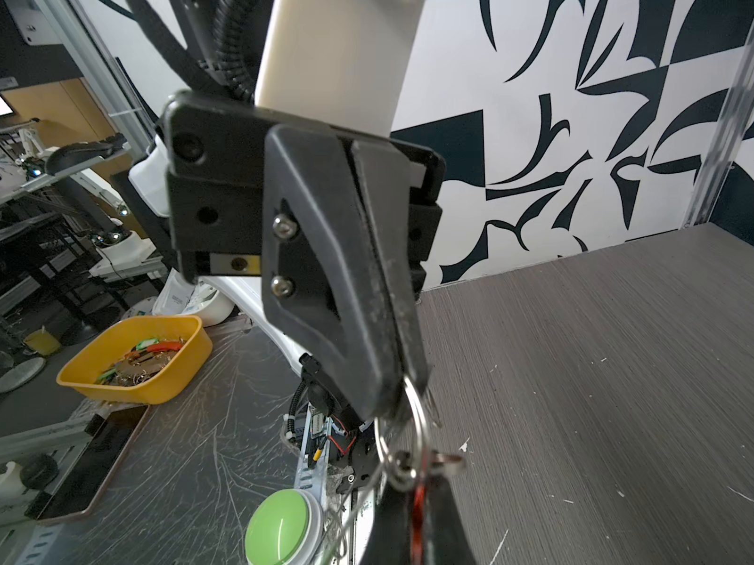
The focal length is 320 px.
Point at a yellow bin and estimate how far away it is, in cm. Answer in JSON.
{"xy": [139, 328], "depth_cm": 67.3}
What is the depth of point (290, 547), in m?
0.343
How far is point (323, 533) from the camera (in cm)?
37.2
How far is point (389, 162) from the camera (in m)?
0.104
